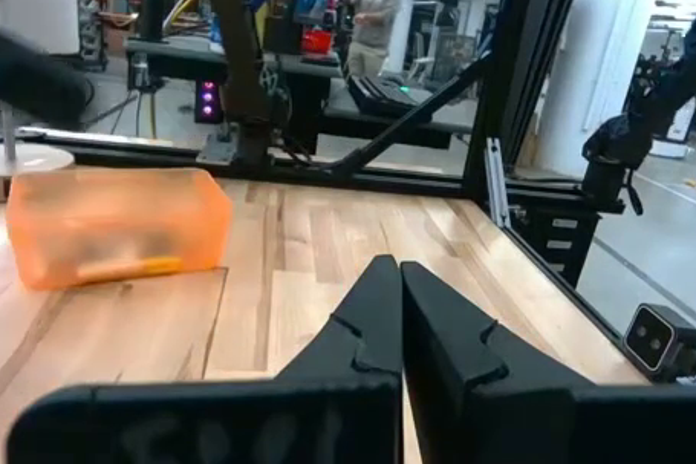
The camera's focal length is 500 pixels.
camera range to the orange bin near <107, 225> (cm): 42
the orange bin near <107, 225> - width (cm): 10
